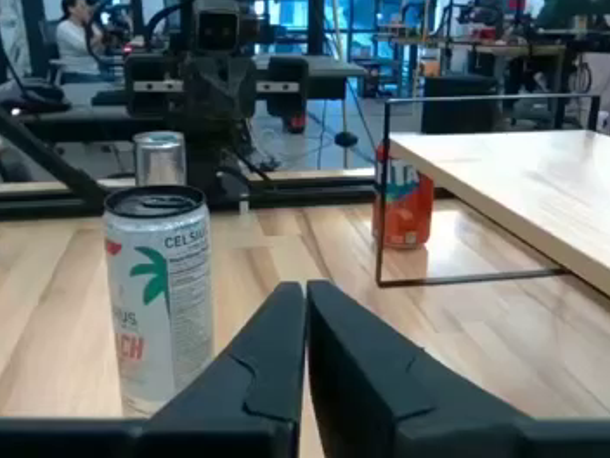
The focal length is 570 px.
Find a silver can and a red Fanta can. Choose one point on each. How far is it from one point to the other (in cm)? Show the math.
Silver can: pixel (158, 215), depth ~ 28.4 cm
Red Fanta can: pixel (408, 221), depth ~ 61.7 cm
Offset across the image ~ 21.5 cm
Depth offset = 61.7 - 28.4 = 33.3 cm
Total distance = sqrt(offset across the image**2 + depth offset**2) = sqrt(21.5**2 + 33.3**2) = 39.6 cm
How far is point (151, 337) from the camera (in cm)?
30.0
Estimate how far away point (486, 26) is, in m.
4.50
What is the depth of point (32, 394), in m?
0.40
